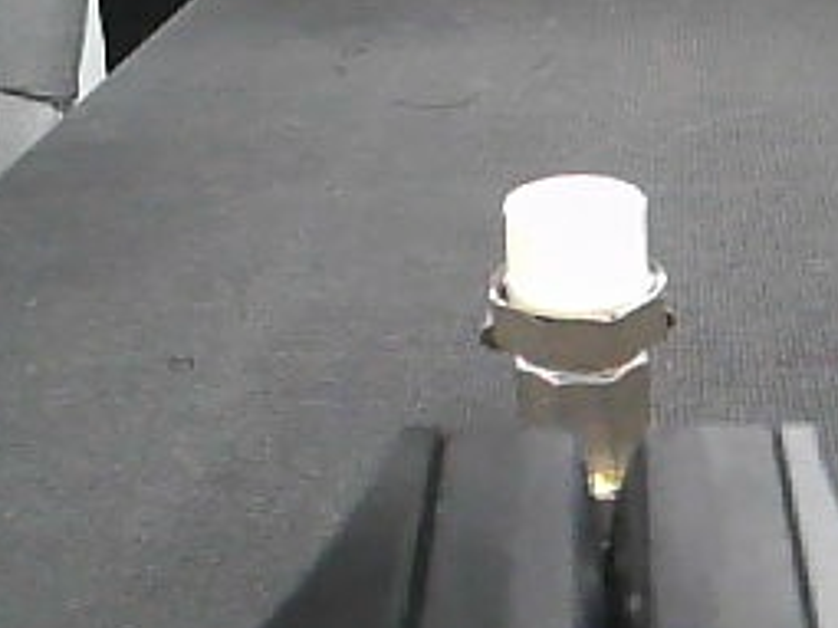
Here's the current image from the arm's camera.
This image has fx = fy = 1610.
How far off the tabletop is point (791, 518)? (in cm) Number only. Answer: 18.2
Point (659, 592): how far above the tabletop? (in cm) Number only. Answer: 18.2
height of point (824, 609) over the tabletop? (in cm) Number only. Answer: 18.1
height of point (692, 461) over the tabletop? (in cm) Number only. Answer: 18.3
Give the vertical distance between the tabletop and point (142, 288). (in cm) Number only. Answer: 0.0
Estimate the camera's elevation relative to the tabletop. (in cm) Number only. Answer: 23.6
